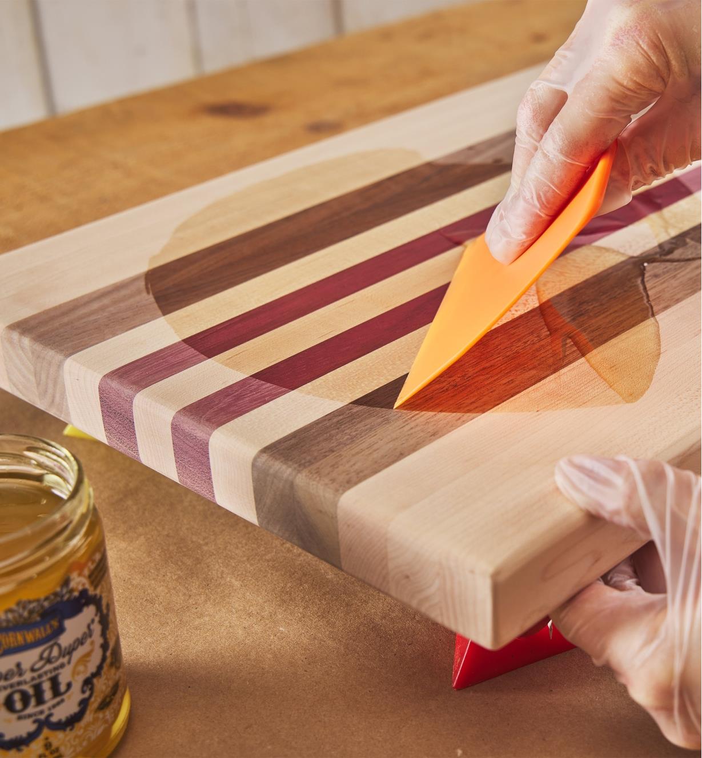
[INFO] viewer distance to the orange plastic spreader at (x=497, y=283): 52.3cm
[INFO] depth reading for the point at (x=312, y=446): 47.9cm
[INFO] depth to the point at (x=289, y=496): 46.9cm
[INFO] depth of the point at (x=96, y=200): 73.3cm
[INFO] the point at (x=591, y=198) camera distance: 51.3cm
